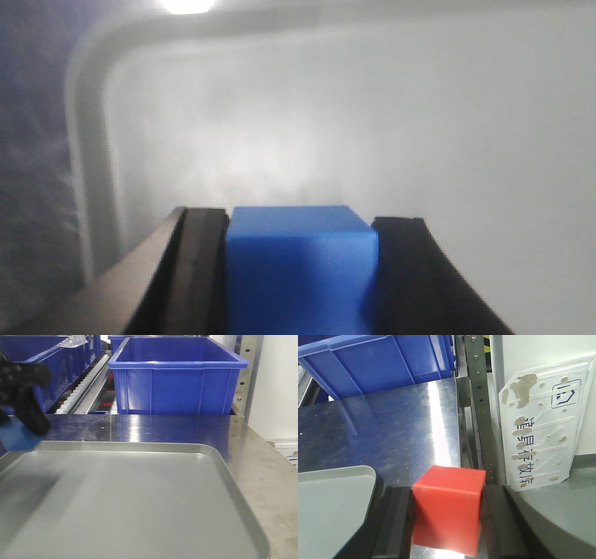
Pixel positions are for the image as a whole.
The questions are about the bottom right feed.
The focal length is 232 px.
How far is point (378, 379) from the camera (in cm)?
54.2
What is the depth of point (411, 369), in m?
0.528
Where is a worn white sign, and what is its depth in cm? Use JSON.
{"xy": [544, 424], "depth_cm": 87.8}
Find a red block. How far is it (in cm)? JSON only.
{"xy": [447, 510], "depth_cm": 11.0}
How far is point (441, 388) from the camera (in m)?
0.507
